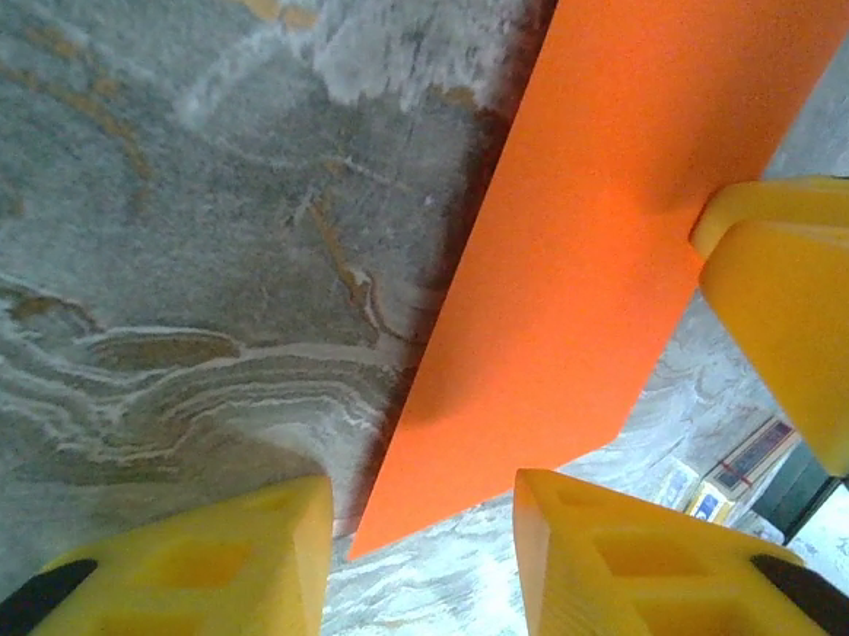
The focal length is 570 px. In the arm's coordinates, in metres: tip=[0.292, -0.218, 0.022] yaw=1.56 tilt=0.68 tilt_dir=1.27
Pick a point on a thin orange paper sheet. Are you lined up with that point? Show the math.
Thin orange paper sheet: pixel (689, 45)
Where the gripper would land if lowered straight down: (386, 466)
Gap right in the image ≈ 0.060 m
Gap up in the image ≈ 0.061 m
Image right, in the arm's axes = (cos(yaw), sin(yaw)) = (cos(1.56), sin(1.56)) = (0.011, 1.000)
Image up, in the arm's axes = (-sin(yaw), cos(yaw)) = (-1.000, 0.011)
Move = gap right × image right + gap up × image up = 0.060 × (0.011, 1.000) + 0.061 × (-1.000, 0.011) = (-0.060, 0.061) m
New position = tip + move = (0.292, -0.218) + (-0.060, 0.061) = (0.232, -0.157) m
Length of the move = √((-0.060)² + 0.061²) = 0.086 m
Lined up (within 0.02 m)? 0.086 ≥ 0.02, so no
